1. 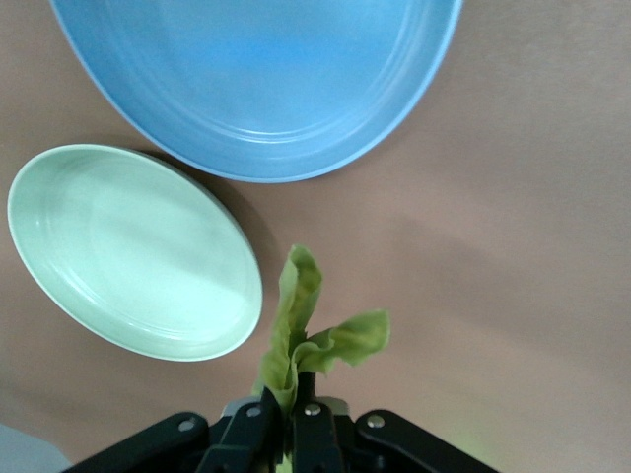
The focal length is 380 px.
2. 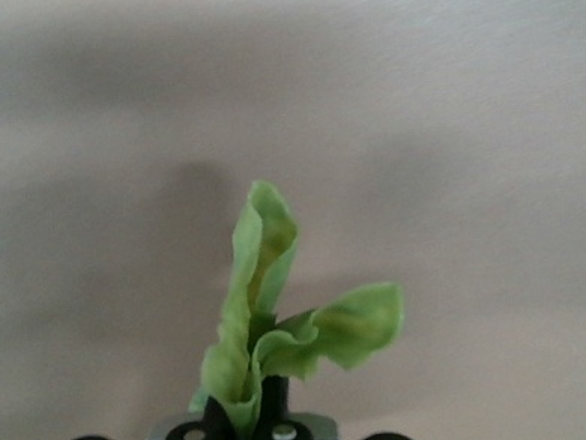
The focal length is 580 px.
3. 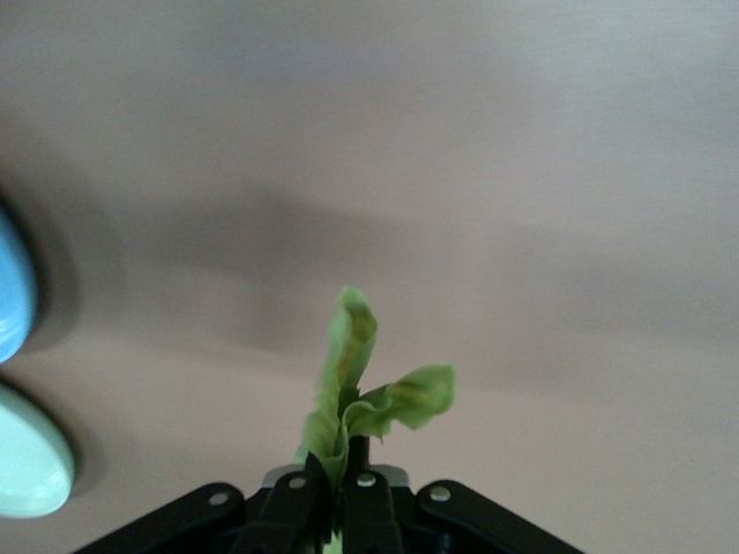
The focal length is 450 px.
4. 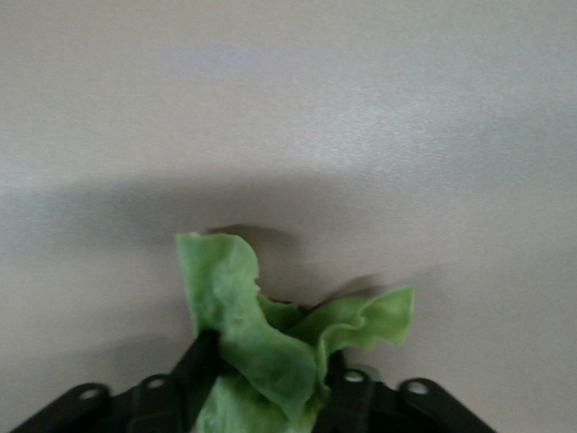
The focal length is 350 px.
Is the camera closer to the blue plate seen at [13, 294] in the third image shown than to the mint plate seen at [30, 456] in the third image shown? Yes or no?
Yes

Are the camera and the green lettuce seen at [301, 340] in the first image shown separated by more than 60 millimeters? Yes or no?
Yes

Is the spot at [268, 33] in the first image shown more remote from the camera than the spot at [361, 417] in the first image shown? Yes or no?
Yes

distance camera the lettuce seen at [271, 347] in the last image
127 millimeters

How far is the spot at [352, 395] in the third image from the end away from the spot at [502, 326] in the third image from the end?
61 millimeters

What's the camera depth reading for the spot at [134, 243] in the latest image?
147 millimeters

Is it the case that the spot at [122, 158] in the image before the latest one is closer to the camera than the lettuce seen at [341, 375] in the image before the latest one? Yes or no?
No

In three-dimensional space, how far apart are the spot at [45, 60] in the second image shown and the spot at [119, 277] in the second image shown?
78 millimeters

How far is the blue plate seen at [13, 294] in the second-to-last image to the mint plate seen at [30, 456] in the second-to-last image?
202 millimeters

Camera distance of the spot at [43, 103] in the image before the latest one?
235 millimeters

